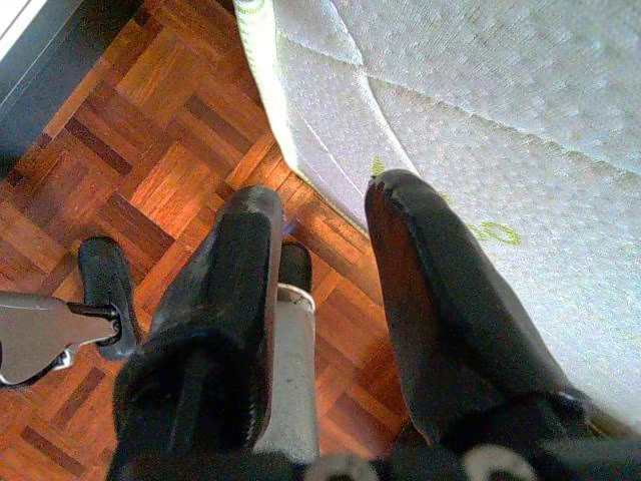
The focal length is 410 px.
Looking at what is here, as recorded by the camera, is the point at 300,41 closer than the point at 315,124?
Yes

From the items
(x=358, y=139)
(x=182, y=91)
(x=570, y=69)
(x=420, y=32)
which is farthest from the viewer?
(x=182, y=91)

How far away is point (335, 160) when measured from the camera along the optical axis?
354 mm

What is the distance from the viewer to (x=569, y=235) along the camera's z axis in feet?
0.494

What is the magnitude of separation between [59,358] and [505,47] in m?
0.539

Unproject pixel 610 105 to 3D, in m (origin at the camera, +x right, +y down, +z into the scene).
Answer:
(0.068, -0.031, 0.094)

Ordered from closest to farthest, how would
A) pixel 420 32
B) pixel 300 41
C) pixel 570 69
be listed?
pixel 570 69 < pixel 420 32 < pixel 300 41

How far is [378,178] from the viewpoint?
11.7 cm

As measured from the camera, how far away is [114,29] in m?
0.635

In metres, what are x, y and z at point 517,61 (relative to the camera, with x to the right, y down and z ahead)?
(0.050, -0.045, 0.103)

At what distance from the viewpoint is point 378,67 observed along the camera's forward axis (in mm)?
152

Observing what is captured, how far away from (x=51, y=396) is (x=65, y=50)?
0.559 meters

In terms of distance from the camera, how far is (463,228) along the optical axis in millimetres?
83

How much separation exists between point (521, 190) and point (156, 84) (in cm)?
64.4

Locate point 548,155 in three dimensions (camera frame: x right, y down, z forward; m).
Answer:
(0.069, -0.025, 0.122)

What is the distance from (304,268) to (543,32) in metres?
0.575

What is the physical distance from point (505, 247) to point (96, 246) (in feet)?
2.138

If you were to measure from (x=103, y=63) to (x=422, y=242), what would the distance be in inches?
28.81

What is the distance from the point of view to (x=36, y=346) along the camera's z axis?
426mm

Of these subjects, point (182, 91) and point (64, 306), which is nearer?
point (64, 306)

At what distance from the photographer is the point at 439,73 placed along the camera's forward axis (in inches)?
5.03

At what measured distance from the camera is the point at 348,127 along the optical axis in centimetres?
24.1

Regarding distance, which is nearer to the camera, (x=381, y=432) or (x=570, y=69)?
(x=570, y=69)
